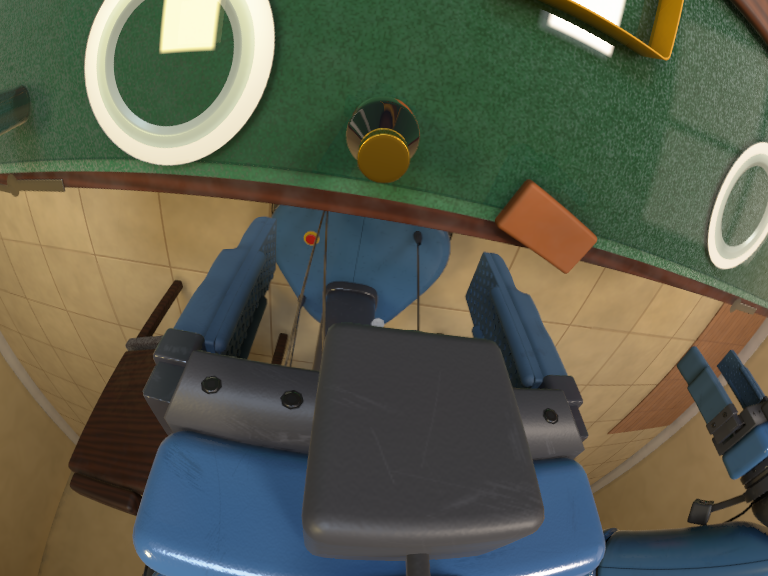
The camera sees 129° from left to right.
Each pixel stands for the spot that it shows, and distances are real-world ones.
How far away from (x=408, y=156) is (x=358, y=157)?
0.035m

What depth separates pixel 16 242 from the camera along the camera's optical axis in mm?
1212

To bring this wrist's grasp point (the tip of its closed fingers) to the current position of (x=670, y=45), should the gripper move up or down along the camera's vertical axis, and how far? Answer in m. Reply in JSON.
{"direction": "up", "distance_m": 0.248}

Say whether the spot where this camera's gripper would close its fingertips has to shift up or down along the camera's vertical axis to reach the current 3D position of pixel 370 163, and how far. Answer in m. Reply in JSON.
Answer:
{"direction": "up", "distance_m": 0.075}

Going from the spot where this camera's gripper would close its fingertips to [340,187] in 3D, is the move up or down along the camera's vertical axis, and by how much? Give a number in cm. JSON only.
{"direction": "up", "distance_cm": 9.9}

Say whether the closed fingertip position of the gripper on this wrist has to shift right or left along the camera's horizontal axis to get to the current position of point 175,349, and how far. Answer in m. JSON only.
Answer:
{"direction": "left", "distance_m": 0.052}

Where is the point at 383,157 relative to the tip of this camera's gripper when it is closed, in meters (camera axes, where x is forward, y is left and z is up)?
(0.071, -0.003, 0.078)

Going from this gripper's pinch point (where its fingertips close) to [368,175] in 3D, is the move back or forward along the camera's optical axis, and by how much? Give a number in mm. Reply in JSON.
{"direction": "forward", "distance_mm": 80}

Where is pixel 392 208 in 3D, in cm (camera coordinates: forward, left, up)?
(39.4, -1.0, 9.3)

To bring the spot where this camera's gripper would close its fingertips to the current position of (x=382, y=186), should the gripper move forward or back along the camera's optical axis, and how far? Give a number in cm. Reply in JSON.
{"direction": "forward", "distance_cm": 21.1}

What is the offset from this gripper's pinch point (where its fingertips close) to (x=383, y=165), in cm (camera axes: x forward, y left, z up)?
(7.5, -0.3, 7.4)

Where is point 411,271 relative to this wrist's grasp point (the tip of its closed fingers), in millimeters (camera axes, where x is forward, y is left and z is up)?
(913, -89, 38)

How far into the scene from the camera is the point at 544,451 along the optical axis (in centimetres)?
6.5

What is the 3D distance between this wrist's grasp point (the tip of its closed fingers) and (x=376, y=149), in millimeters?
107

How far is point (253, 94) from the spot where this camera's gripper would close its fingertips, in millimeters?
264

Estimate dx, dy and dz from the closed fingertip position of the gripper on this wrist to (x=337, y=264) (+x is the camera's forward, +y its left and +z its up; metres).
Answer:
(0.894, 0.141, 0.059)

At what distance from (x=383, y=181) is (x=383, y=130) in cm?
3.8

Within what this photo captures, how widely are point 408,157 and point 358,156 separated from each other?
0.035m

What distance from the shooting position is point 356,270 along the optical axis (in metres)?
1.067

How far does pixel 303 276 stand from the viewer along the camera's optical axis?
107.9 centimetres
